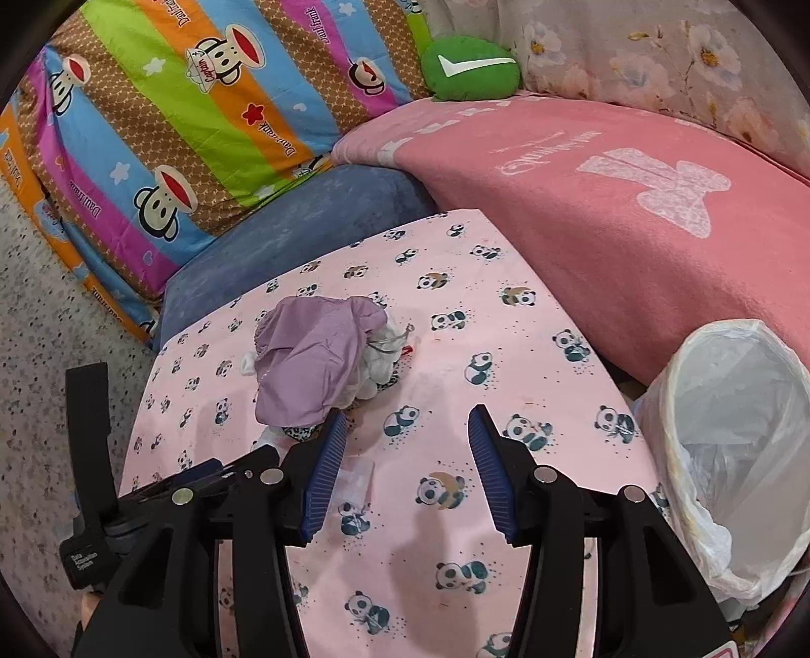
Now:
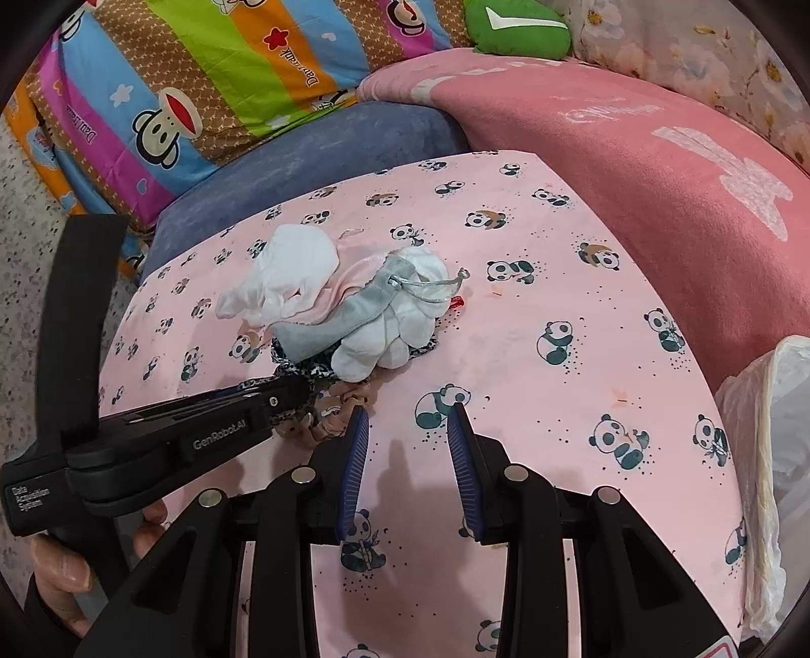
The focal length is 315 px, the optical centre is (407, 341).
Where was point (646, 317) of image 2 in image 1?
[554, 338]
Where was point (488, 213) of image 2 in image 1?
[434, 275]
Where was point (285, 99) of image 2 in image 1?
[268, 170]
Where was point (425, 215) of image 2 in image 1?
[388, 282]
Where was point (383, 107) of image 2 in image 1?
[355, 172]
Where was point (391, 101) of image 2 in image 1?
[362, 164]
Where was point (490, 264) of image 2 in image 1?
[433, 318]
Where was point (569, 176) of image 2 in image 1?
[510, 223]
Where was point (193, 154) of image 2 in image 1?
[192, 226]
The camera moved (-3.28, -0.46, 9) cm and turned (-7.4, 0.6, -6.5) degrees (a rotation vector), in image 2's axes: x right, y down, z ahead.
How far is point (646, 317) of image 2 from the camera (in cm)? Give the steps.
In image 1: (554, 338)
Lens distortion: too large to triangulate
Estimated depth ≈ 16.7 cm
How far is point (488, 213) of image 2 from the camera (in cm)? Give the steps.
In image 1: (434, 275)
Lens distortion: too large to triangulate
Estimated depth ≈ 25.6 cm
